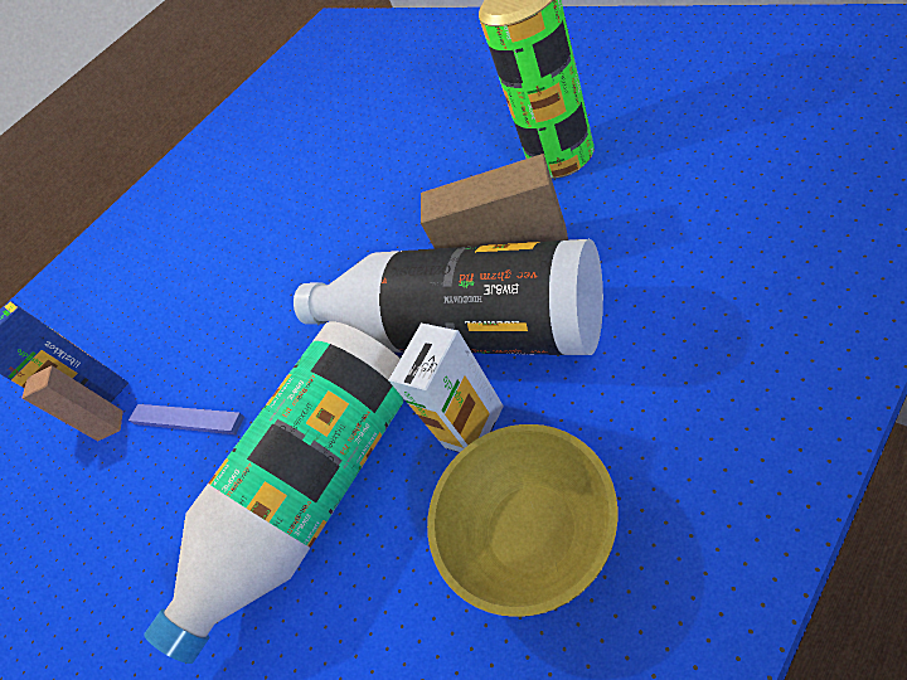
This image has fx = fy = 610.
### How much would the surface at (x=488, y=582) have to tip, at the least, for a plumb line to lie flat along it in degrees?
47

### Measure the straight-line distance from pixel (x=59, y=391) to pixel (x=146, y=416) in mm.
62

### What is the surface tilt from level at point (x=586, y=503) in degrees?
40

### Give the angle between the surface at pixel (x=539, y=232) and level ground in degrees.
90

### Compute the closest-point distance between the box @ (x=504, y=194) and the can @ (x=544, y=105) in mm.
49

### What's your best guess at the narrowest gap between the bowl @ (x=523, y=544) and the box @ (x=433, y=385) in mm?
7

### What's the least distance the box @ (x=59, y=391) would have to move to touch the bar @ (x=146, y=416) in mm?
12

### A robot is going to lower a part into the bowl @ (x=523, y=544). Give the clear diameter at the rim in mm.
88

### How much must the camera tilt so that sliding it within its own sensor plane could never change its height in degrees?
42

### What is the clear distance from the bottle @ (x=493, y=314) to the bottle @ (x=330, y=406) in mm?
7

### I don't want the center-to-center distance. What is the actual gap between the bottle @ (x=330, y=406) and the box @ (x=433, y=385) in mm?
27

